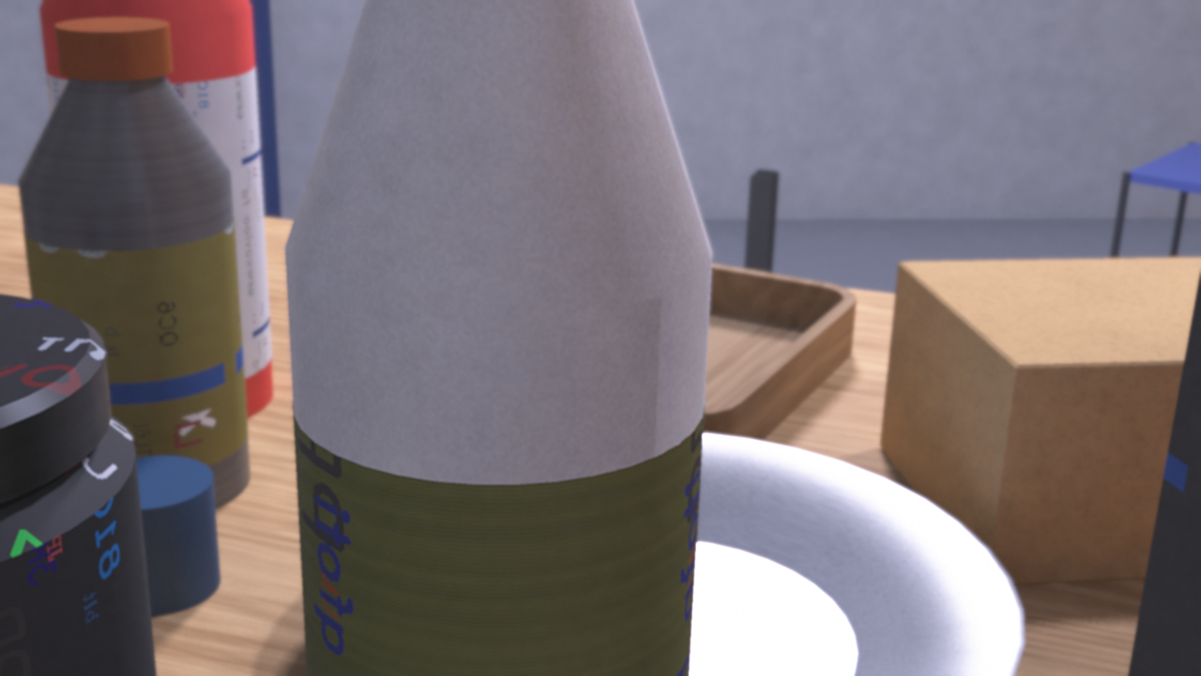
dist the spot at x=949, y=158 to the bottle seen at x=143, y=244: 144in
range to the spot at x=949, y=158: 151in
nearer item, the spot at x=646, y=12 vs the bottle seen at x=143, y=244: the bottle seen at x=143, y=244
depth at the spot at x=837, y=577: 15in
depth margin the spot at x=265, y=124 over the spot at x=237, y=160: 117in
direct distance the spot at x=837, y=577–the spot at x=646, y=12: 133in
the spot at x=941, y=337 distance from viewpoint: 16in
